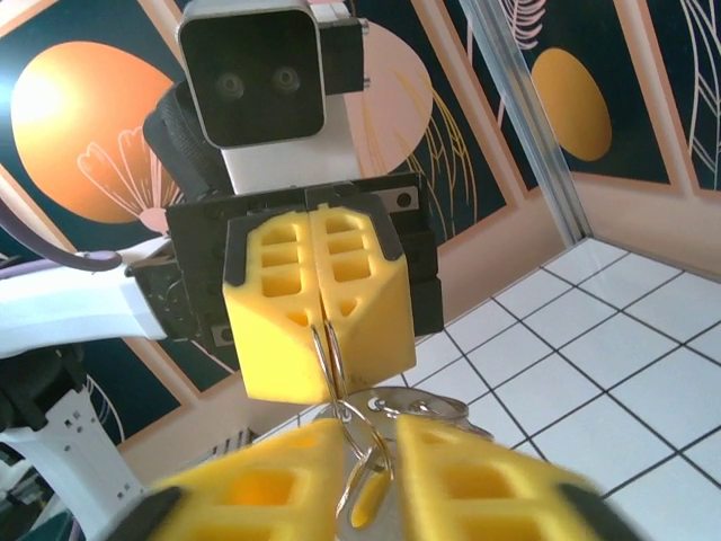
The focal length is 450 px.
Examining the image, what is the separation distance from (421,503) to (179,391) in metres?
0.843

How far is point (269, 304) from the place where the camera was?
0.113m

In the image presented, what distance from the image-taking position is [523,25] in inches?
25.48

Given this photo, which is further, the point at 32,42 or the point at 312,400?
the point at 32,42

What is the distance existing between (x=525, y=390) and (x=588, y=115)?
1.299 ft

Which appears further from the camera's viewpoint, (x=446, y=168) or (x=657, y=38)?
(x=446, y=168)

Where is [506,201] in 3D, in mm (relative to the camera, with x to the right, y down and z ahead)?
(262, -133, 797)

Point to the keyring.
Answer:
(367, 442)

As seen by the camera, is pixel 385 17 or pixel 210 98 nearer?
pixel 210 98

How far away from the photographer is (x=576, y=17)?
0.543 m

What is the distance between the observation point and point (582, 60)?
1.884 feet

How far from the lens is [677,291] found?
1.838 ft

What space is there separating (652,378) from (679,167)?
0.254 meters

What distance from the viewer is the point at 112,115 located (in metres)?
0.660

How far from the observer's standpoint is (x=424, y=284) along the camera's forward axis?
0.182 meters

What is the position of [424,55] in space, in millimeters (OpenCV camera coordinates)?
(102, -349, 704)

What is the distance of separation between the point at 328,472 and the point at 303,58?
125 mm

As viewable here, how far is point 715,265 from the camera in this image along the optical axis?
553mm
